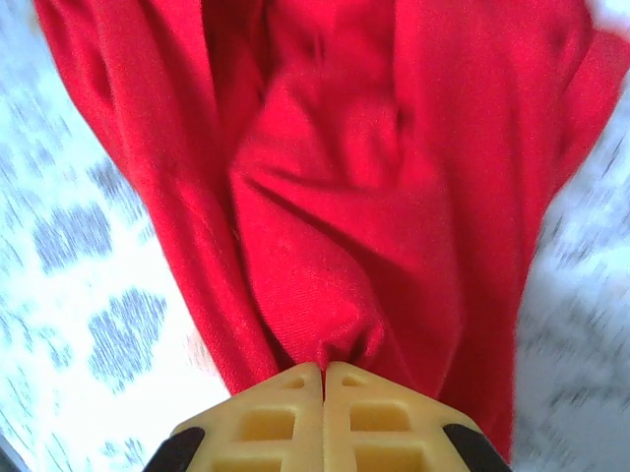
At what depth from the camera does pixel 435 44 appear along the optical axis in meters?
0.18

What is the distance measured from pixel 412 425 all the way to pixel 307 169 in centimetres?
11.9

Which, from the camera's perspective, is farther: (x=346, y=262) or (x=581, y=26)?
(x=581, y=26)

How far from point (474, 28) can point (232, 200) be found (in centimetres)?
14.0

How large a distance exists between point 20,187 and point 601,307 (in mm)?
392

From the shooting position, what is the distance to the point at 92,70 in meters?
0.20

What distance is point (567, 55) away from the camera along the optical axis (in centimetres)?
18.2

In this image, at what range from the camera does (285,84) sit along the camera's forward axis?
18.5 cm

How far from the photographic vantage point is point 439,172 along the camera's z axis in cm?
17.0

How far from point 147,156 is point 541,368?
0.19 metres

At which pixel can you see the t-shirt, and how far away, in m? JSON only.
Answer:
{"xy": [335, 226], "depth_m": 0.151}

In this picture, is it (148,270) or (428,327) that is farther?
(148,270)

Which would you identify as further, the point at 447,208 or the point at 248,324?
the point at 447,208

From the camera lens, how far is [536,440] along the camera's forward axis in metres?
0.16

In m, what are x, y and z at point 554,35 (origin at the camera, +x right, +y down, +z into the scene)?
(0.114, -0.097, 0.183)

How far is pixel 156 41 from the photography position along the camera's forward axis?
0.17 m

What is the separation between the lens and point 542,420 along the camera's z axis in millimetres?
165

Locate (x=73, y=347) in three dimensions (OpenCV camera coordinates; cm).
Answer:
(-15.2, 7.0, 23.7)
